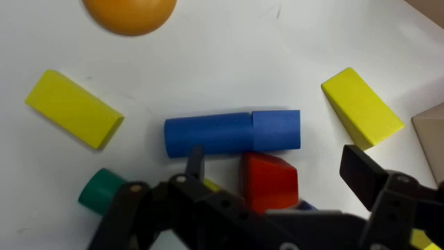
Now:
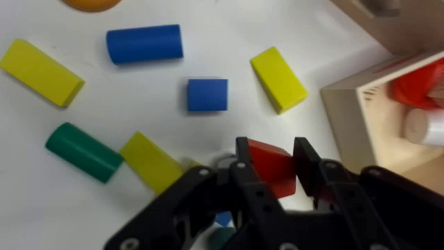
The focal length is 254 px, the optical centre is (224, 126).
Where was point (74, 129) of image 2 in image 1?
[111, 176]
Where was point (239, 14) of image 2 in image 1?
[308, 30]
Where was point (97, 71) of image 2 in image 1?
[139, 104]
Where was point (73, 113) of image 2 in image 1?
[110, 154]
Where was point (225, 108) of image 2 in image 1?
[299, 146]
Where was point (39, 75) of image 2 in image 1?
[72, 112]
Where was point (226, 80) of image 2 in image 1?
[298, 112]
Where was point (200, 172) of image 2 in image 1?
on the gripper
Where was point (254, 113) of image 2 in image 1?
[328, 149]
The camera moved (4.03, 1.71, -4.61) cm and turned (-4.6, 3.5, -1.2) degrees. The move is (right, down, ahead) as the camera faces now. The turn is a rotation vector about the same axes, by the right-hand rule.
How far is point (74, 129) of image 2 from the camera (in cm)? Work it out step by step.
In image 1: (111, 176)
Lens distortion: small
Corrected for the turn = (111, 176) rotated by (4.6, -3.5, 1.2) degrees = (93, 154)
Disparity in y = 154 - 129 = 25 px
Pixels from centre = 154 - 126 = 28 px
Depth = (focal length × move down - pixels from centre × move ahead) / disparity = (254 × 1.71 - 28 × (-4.61)) / 25 = (434.34 - (-129.08)) / 25 = 563.42 / 25 = 22.5 cm
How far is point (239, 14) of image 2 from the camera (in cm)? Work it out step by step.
In image 1: (308, 30)
Lens distortion: small
Corrected for the turn = (308, 30) rotated by (4.6, -3.5, 1.2) degrees = (296, 10)
Disparity in x = 296 - 239 = 57 px
Pixels from centre = 296 - 224 = 72 px
Depth = (focal length × move right - pixels from centre × move ahead) / disparity = (254 × 4.03 - 72 × (-4.61)) / 57 = (1023.62 - (-331.92)) / 57 = 1355.54 / 57 = 23.8 cm
